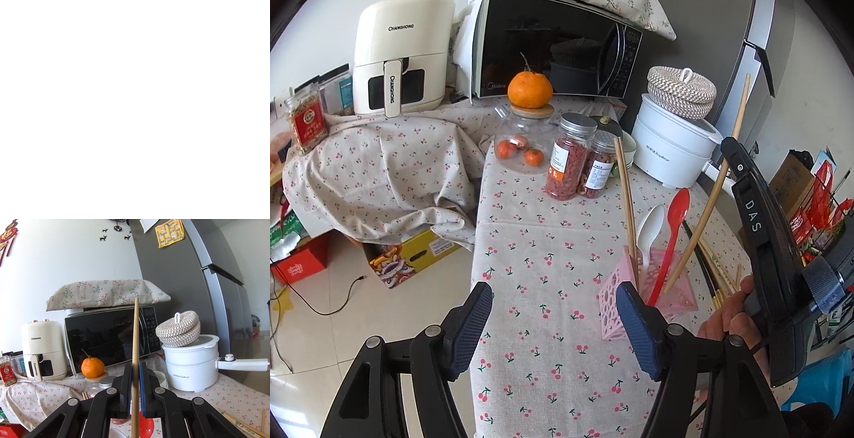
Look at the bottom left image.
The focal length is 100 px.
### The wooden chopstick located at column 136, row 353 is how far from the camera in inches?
about 5.2 inches

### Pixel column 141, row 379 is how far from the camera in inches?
about 3.6 inches

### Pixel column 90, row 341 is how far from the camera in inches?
about 19.9 inches

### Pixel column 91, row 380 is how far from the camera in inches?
about 15.1 inches

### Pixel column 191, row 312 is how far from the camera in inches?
about 16.6 inches

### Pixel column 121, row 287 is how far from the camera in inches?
about 21.9 inches

